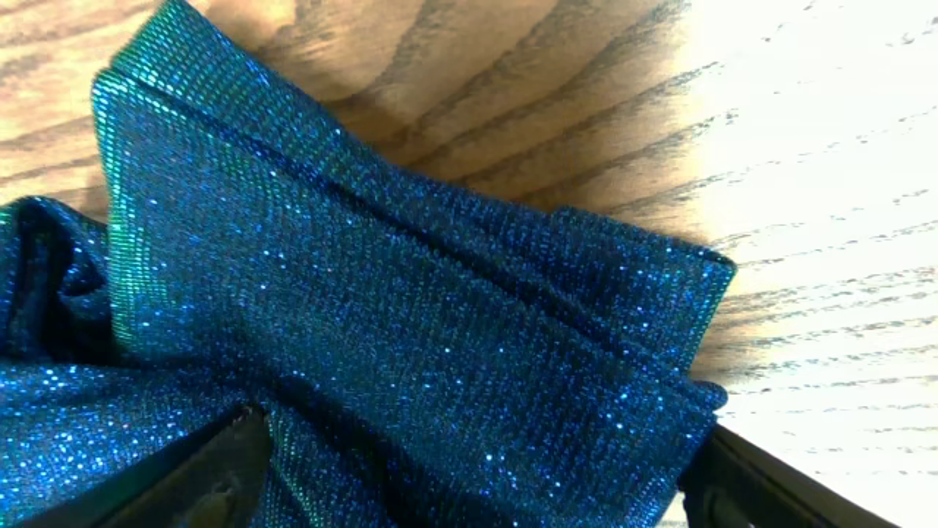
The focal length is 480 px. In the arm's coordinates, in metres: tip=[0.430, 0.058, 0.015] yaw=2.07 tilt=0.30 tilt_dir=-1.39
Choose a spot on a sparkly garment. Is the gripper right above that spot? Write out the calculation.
Sparkly garment: at (455, 332)
Spot straight below the gripper: (467, 433)
Error right in the picture ≈ -0.004 m
Error up in the picture ≈ 0.020 m
Picture right, in the arm's axes = (cos(yaw), sin(yaw)) = (cos(2.07), sin(2.07)) = (-0.479, 0.878)
Picture up, in the arm's axes = (-sin(yaw), cos(yaw)) = (-0.878, -0.479)
Move = error right × picture right + error up × picture up = -0.004 × (-0.479, 0.878) + 0.020 × (-0.878, -0.479) = (-0.016, -0.013) m
Goal = tip + move = (0.430, 0.058) + (-0.016, -0.013) = (0.414, 0.045) m
Distance to move = √((-0.016)² + (-0.013)²) = 0.021 m
Lined up (within 0.02 m)? 0.021 ≥ 0.02, so no
